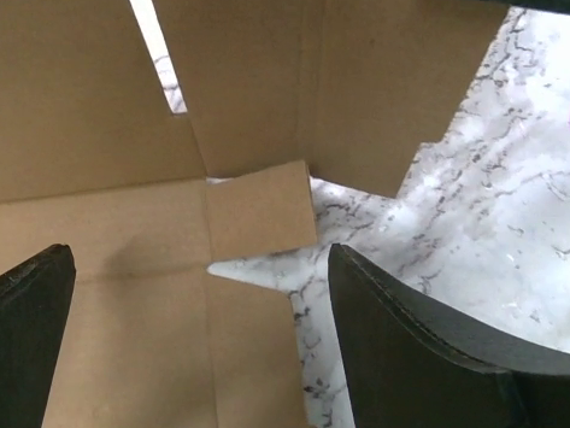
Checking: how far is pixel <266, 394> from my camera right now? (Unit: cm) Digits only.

16.8

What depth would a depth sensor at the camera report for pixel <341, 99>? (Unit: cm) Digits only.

13.4

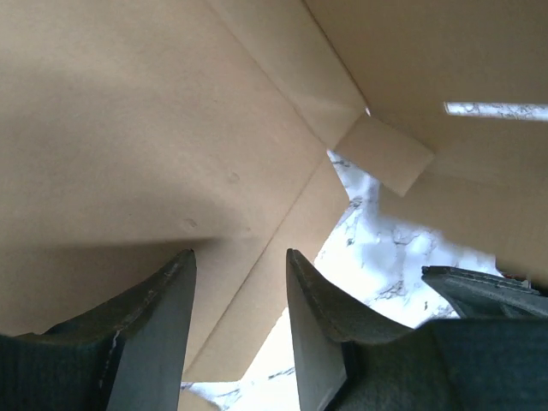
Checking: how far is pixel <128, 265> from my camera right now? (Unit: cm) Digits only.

13.6

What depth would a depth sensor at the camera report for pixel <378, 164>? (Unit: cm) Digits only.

17.9

